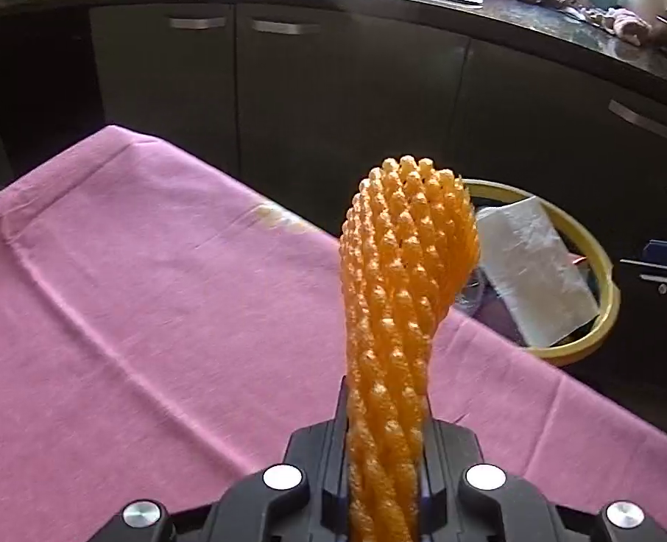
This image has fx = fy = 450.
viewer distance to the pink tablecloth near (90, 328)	25.0 cm.
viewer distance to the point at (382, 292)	11.7 cm.
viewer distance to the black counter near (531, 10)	67.2 cm.
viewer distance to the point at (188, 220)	32.2 cm.
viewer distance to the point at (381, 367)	10.3 cm.
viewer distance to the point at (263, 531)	6.5 cm.
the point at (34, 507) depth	17.0 cm.
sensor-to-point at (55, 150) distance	114.4 cm.
